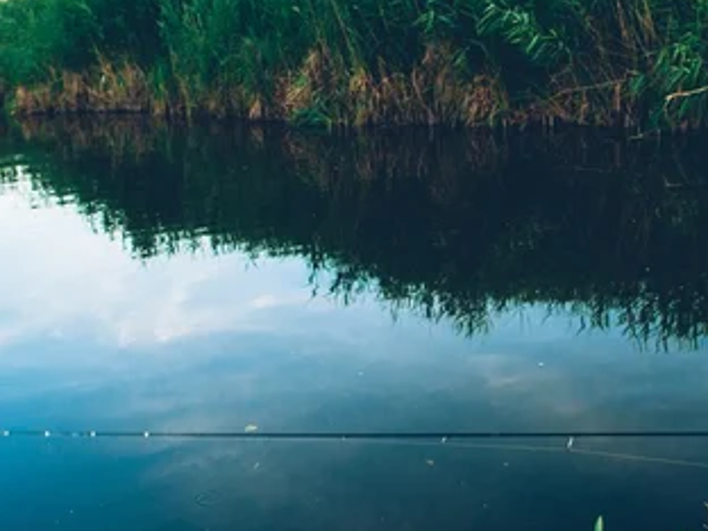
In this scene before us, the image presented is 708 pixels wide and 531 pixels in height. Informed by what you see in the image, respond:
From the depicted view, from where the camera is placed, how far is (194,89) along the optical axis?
1920cm

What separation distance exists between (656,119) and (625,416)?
32.3 ft

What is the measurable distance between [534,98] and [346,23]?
155 inches

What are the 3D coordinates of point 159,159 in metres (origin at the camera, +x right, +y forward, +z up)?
(-3.47, 15.66, 1.91)

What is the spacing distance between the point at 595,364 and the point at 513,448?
124 centimetres

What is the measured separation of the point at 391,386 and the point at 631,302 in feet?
7.74

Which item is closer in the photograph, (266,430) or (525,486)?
(525,486)

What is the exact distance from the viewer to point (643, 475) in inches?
171

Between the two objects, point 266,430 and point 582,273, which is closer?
point 266,430

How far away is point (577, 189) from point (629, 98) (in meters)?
4.23

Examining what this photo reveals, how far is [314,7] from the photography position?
16.7 m

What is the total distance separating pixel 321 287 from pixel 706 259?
11.9 feet

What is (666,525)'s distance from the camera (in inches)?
154

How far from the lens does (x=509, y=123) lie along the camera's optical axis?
15557 mm

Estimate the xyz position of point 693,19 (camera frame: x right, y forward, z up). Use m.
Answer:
(5.37, 12.90, 3.90)

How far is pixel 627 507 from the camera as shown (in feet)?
13.4

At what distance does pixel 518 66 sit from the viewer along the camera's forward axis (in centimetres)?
1512

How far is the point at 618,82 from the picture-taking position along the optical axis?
45.3 feet

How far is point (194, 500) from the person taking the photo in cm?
454

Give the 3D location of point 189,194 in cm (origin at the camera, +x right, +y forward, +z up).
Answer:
(-240, 1273, 105)

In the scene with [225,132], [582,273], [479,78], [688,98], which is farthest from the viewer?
[225,132]

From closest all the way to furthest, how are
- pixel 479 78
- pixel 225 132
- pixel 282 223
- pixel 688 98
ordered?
pixel 282 223 < pixel 688 98 < pixel 479 78 < pixel 225 132

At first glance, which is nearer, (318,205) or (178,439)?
(178,439)
